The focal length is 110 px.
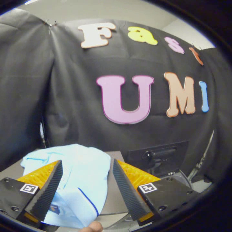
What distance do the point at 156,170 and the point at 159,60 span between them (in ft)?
2.360

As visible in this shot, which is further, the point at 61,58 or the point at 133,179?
the point at 61,58

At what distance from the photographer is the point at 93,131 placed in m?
0.586

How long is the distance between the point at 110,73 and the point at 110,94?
0.456 feet

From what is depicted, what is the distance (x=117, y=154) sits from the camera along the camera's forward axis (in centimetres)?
37.8

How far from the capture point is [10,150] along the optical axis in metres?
0.204

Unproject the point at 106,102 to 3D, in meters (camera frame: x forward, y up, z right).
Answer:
(0.563, 0.084, -0.049)

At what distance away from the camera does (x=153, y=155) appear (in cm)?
42.0

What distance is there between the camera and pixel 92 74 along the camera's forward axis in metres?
0.529

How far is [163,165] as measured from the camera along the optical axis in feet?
1.446

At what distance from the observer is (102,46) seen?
0.499m

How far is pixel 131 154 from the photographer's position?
40.9cm

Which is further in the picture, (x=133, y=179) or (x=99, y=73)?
(x=99, y=73)

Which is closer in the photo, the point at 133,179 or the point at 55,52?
the point at 133,179

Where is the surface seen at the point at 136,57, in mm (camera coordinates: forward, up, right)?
(530, 391, 145)

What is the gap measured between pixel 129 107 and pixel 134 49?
16.56 inches

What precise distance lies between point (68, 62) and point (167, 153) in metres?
0.752
